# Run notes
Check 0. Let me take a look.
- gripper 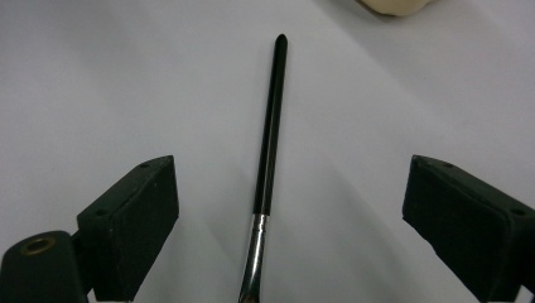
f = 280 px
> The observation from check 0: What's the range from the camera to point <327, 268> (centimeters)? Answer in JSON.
{"value_cm": 11.3}
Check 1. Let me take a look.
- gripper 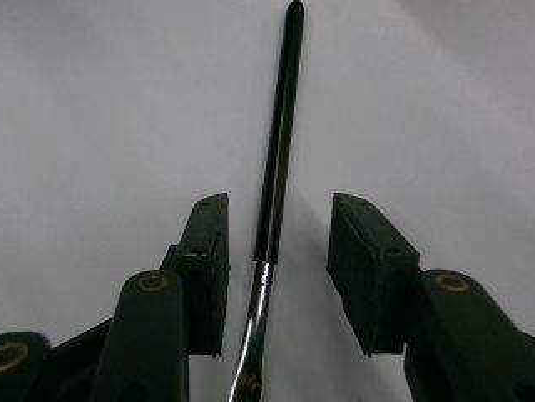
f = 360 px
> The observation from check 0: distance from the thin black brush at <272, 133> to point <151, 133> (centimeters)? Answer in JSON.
{"value_cm": 5.8}
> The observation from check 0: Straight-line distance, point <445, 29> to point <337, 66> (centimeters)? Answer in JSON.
{"value_cm": 8.1}
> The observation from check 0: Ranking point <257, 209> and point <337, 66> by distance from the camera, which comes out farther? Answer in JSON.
{"value": "point <337, 66>"}
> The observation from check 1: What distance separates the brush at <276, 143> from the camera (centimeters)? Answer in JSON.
{"value_cm": 12.6}
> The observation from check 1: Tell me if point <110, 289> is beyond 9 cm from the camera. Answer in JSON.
{"value": true}
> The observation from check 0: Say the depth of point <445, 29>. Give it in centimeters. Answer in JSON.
{"value_cm": 17.4}
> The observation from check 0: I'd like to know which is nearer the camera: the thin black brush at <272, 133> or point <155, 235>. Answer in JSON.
{"value": "point <155, 235>"}
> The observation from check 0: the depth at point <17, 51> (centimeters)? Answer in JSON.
{"value_cm": 14.4}
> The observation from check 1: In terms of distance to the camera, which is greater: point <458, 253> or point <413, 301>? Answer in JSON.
{"value": "point <458, 253>"}
